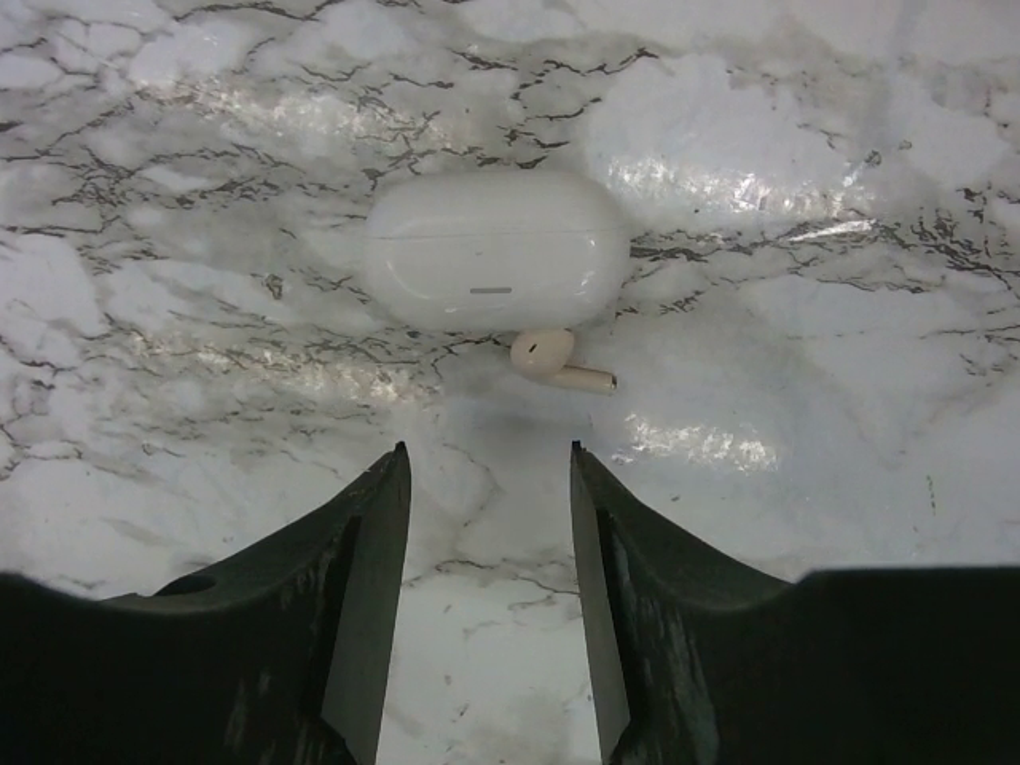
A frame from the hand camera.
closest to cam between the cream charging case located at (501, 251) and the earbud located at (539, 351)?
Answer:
cream charging case
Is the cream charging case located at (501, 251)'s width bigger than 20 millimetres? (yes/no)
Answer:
yes
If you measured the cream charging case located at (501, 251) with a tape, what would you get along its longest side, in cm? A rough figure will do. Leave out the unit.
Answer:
6
